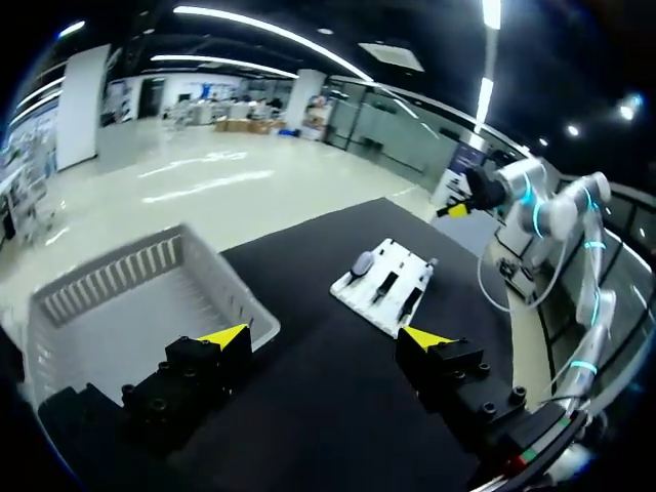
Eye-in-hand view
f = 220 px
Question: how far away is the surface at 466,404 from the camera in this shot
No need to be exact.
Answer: 4 centimeters.

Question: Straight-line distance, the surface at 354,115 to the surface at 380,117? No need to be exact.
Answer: 72 centimeters.

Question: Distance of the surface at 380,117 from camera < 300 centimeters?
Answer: No.

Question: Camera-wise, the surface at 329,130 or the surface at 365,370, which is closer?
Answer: The surface at 365,370.

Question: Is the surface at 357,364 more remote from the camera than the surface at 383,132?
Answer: No.

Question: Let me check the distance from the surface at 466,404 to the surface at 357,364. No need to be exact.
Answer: 26 centimeters.

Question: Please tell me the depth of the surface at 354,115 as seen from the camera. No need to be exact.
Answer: 476 centimeters.

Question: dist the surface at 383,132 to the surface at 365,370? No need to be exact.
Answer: 542 centimeters.

